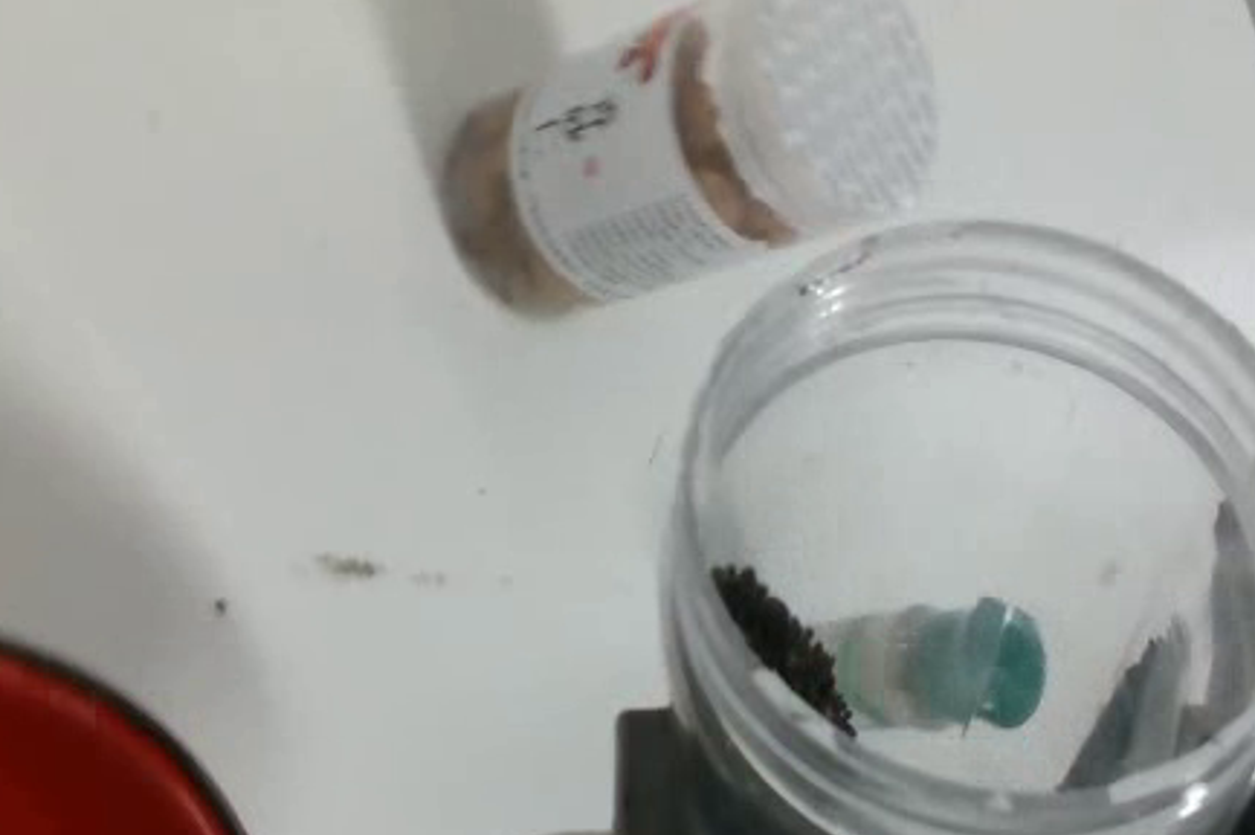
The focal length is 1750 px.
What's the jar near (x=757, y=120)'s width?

5.9 centimeters

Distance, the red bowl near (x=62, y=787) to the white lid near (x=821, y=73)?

23.0 centimeters

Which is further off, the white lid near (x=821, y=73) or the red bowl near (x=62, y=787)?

The white lid

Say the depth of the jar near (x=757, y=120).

39.8 centimeters

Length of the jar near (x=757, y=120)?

13.2 centimeters

